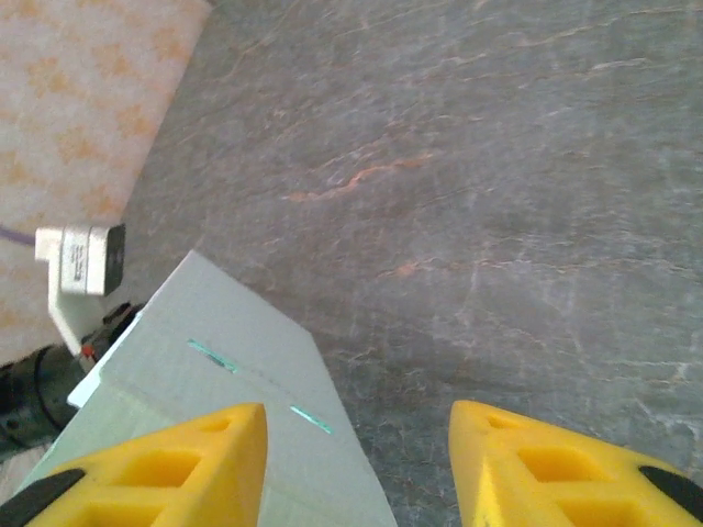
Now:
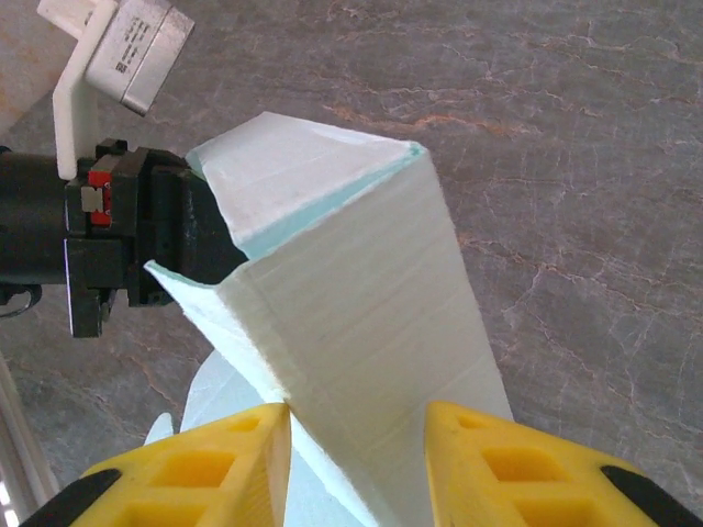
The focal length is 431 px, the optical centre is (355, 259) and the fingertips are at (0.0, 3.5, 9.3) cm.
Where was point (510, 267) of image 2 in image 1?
[451, 275]
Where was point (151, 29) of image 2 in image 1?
[84, 247]
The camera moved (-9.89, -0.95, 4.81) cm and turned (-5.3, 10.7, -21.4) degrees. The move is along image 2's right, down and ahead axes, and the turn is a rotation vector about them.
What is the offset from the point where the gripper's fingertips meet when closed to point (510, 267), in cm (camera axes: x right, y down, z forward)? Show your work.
Match in image 1: (451, 275)
Lens distortion: small
Corrected for the turn = (451, 275) rotated by (5.3, -10.7, 21.4) degrees = (366, 254)
Disparity in x = 366 - 510 = -144 px
Pixels from centre = 366 - 355 = 11 px
Depth = (focal length · move right - pixels from centre · move ahead) / disparity = (431 · (-9.89) - 11 · 4.81) / (-144) = (-4262.59 - 52.91) / (-144) = -4315.5 / (-144) = 30.0 cm
Right of the camera = (x - centre x) · depth / focal length = (510 - 355) · 30.0 / 431 = 10.8 cm
Down from the camera = (y - centre y) · depth / focal length = (267 - 259) · 30.0 / 431 = 0.6 cm
Offset = (right, down, depth) - fingertips = (10.8, 0.6, 30.0) - (0.0, 3.5, 9.3) = (10.8, -2.9, 20.7) cm
Would closing now pinch that exact spot? no
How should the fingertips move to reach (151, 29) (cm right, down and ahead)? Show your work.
Match in image 1: (84, 247)
Lens distortion: small
Corrected for the turn = (84, 247) rotated by (5.3, -10.7, 21.4) degrees = (-13, 71)
Disparity in x = -13 - 151 = -164 px
Pixels from centre = -13 - 355 = -368 px
Depth = (focal length · move right - pixels from centre · move ahead) / disparity = (431 · (-9.89) - (-368) · 4.81) / (-164) = (-4262.59 - (-1770.08)) / (-164) = -2492.51 / (-164) = 15.2 cm
Right of the camera ≈ -7.3 cm
Down from the camera ≈ -8.3 cm
Offset = (right, down, depth) - fingertips = (-7.3, -8.3, 15.2) - (0.0, 3.5, 9.3) = (-7.3, -11.8, 5.9) cm
Would closing now pinch that exact spot? no
